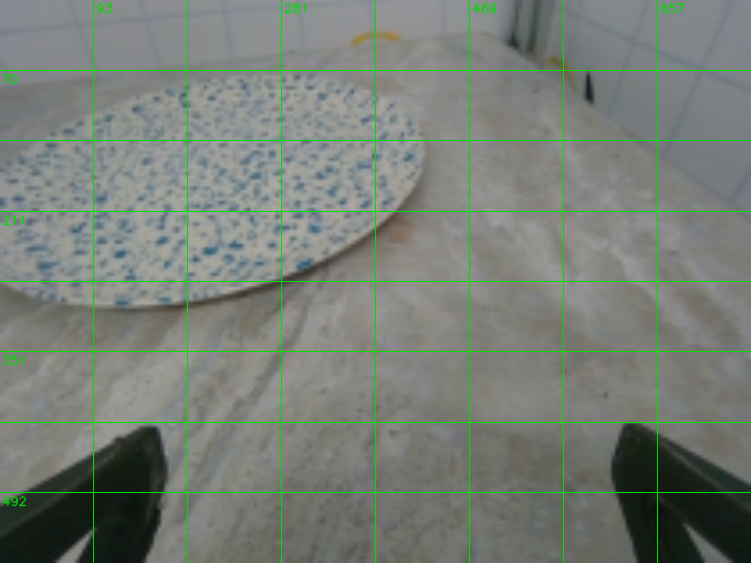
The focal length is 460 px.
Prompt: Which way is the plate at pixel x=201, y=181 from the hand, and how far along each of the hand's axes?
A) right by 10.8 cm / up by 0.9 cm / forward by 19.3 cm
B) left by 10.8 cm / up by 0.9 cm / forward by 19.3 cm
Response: B

